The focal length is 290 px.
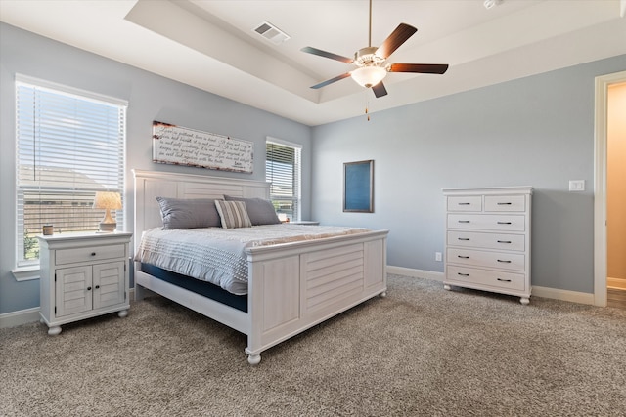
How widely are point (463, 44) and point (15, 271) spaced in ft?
15.4

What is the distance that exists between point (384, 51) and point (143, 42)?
221 cm

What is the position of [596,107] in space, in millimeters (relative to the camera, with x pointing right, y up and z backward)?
(2903, 1033, -2971)

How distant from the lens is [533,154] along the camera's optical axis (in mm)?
3328

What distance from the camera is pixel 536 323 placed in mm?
2510

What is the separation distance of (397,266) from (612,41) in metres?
3.29

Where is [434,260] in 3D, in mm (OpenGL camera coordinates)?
(1684, -717, -4008)

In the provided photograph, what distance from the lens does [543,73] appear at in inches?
128

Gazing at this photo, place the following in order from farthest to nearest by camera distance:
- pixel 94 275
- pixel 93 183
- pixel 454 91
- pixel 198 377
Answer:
pixel 454 91 → pixel 93 183 → pixel 94 275 → pixel 198 377

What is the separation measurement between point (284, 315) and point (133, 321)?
1485mm

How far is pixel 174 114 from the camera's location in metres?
3.49

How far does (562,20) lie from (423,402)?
324cm

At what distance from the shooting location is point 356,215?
4859mm

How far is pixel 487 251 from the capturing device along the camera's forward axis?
3.27 m

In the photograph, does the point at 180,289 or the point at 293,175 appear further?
the point at 293,175

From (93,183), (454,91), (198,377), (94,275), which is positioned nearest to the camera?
(198,377)

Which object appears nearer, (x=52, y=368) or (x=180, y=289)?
(x=52, y=368)

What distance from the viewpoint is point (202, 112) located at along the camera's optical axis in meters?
3.77

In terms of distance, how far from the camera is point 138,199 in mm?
3152

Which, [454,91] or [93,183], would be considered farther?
[454,91]

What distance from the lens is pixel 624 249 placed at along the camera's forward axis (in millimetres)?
3676

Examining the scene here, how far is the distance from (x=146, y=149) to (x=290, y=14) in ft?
6.95

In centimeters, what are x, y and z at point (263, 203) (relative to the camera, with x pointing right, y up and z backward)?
(-65, 6, -384)
